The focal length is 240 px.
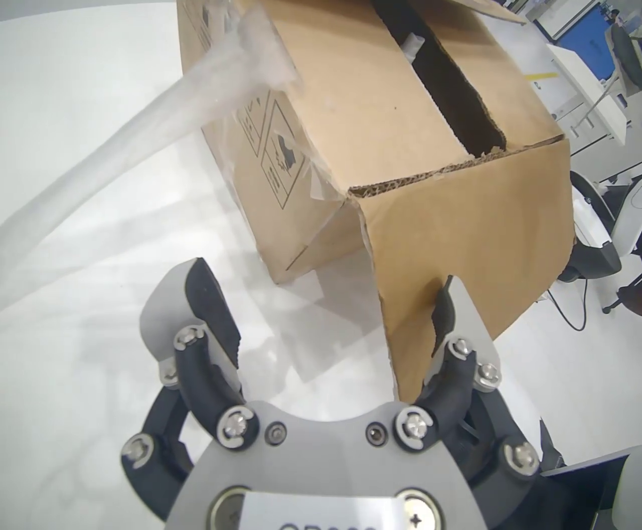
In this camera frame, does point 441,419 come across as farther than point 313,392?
No

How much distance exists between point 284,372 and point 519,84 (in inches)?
14.54

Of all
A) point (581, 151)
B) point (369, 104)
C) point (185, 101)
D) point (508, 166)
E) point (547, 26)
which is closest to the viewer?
point (185, 101)

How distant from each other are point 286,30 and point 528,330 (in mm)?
1725

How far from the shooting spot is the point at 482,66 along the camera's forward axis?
8.28 inches

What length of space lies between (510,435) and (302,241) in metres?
0.121

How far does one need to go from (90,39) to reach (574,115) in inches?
116.61

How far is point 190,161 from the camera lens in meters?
0.239

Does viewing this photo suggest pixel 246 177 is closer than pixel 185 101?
No

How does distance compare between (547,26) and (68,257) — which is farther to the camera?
(547,26)

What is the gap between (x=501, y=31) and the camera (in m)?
2.763

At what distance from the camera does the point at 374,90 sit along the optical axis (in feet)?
0.410

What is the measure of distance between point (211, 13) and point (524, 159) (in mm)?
225

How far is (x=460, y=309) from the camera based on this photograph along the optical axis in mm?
99

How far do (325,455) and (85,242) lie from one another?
248 mm

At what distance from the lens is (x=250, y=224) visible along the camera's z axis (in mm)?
222

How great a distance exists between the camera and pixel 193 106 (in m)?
0.099

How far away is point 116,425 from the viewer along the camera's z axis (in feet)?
0.531

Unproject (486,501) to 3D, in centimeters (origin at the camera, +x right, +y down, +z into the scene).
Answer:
(3.8, 5.6, 5.2)

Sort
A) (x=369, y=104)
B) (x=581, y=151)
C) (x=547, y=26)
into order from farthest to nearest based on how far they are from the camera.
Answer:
(x=547, y=26), (x=581, y=151), (x=369, y=104)

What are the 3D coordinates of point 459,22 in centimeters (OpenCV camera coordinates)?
(13.4, -24.8, 22.2)

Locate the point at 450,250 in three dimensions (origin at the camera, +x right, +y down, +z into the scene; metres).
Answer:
(0.066, -0.008, 0.127)

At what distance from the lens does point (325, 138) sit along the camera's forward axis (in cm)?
10.2
